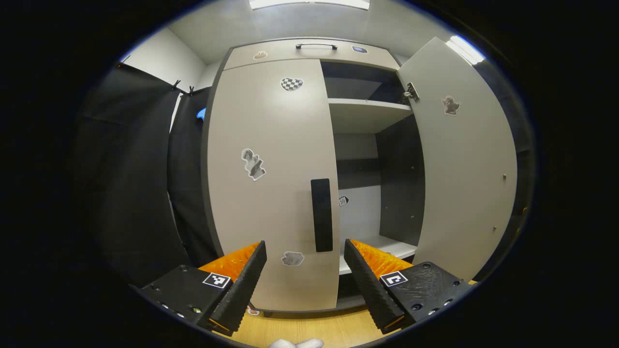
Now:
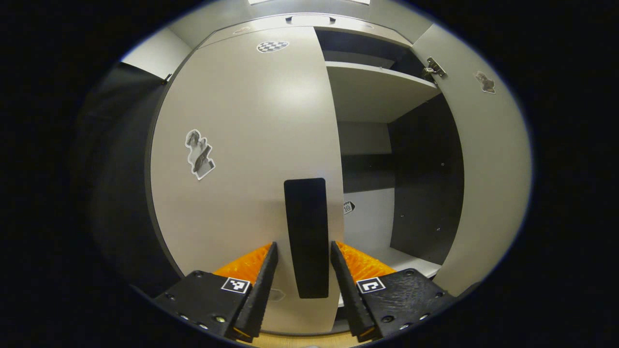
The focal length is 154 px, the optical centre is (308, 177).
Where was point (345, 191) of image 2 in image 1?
[340, 189]
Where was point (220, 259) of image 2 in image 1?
[264, 231]
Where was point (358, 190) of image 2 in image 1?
[351, 187]
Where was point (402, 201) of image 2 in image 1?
[386, 196]
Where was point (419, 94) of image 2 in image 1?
[396, 115]
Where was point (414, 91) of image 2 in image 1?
[391, 114]
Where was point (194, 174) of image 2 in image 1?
[251, 177]
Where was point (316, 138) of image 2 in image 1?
[324, 157]
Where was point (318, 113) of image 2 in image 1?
[325, 143]
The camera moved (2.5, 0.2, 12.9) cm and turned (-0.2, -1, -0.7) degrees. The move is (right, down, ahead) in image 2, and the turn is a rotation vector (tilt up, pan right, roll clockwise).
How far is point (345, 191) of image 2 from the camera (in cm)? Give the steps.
In image 1: (340, 189)
Lens distortion: small
Without the rotation = (340, 189) rotated by (0.2, 1, 0.7) degrees = (343, 189)
Disparity in x = 343 - 345 = -2 px, too small to triangulate
Estimated depth ≈ 44.5 cm
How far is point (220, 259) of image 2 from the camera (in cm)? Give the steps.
In image 1: (264, 231)
Lens distortion: too large to triangulate
Estimated depth ≈ 13.8 cm
